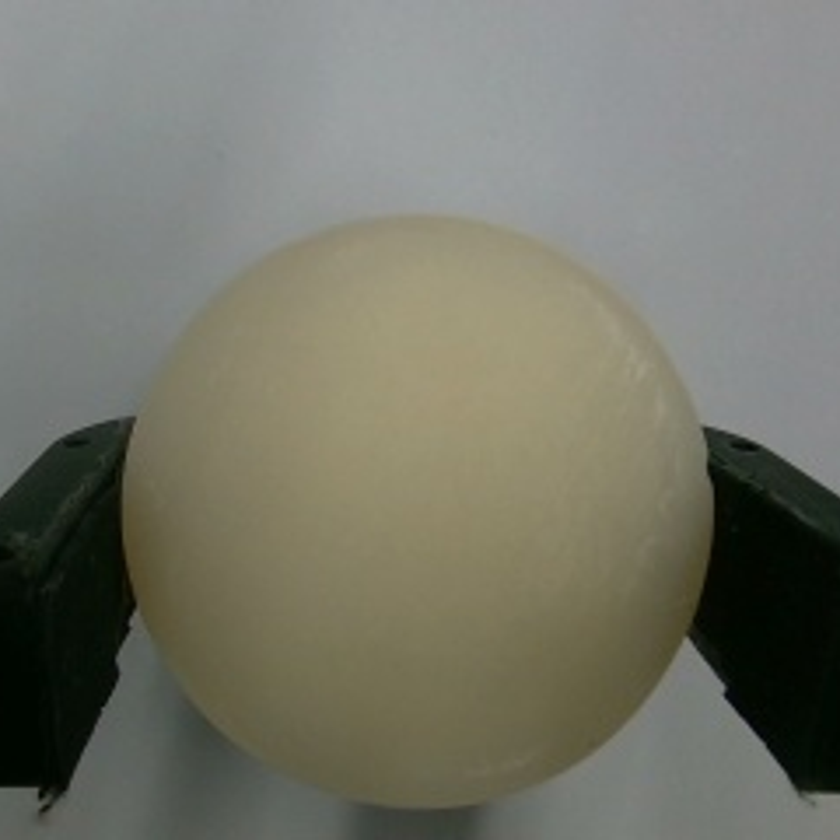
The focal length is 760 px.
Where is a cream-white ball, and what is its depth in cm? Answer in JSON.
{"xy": [418, 502], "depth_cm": 7.3}
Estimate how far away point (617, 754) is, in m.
0.126
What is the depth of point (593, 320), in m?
0.078
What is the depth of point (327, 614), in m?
0.074
